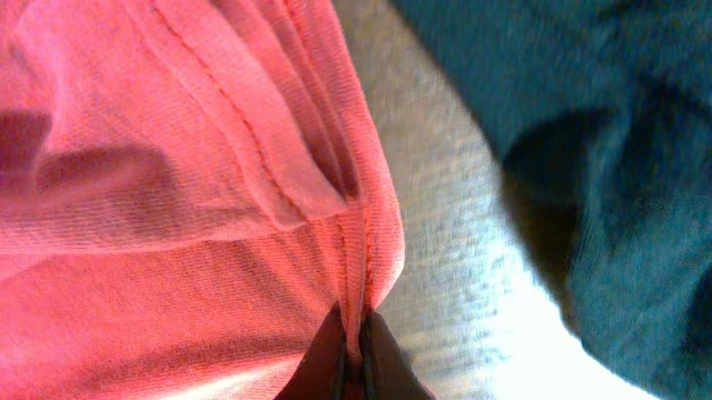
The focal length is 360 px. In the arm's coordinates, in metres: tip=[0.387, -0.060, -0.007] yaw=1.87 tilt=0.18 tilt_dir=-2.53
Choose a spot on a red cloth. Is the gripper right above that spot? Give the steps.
Red cloth: at (201, 220)
Going straight down, the gripper lands at: (352, 330)
Gap right in the picture: about -0.037 m
Gap up in the picture: about 0.030 m
Picture right, in the arm's axes = (cos(yaw), sin(yaw)) = (cos(1.87), sin(1.87)) = (-0.295, 0.956)
Picture up, in the arm's axes = (-sin(yaw), cos(yaw)) = (-0.956, -0.295)
Move = gap right * picture right + gap up * picture up = -0.037 * (-0.295, 0.956) + 0.030 * (-0.956, -0.295) = (-0.018, -0.044) m
Goal = tip + move = (0.387, -0.060) + (-0.018, -0.044) = (0.369, -0.104) m
Distance to move = sqrt((-0.018)^2 + (-0.044)^2) = 0.048 m
Lined up (within 0.02 m)? 0.048 >= 0.02, so no
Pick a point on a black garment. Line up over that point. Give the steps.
Black garment: at (580, 73)
Going straight down, the gripper lands at: (352, 330)
Gap right in the picture: about 0.047 m
Gap up in the picture: about 0.064 m
Picture right, in the arm's axes = (cos(yaw), sin(yaw)) = (cos(1.87), sin(1.87)) = (-0.295, 0.956)
Picture up, in the arm's axes = (-sin(yaw), cos(yaw)) = (-0.956, -0.295)
Move = gap right * picture right + gap up * picture up = 0.047 * (-0.295, 0.956) + 0.064 * (-0.956, -0.295) = (-0.075, 0.026) m
Goal = tip + move = (0.387, -0.060) + (-0.075, 0.026) = (0.312, -0.034) m
Distance to move = sqrt((-0.075)^2 + 0.026^2) = 0.079 m
Lined up to begin with (within 0.02 m)? 0.079 >= 0.02, so no
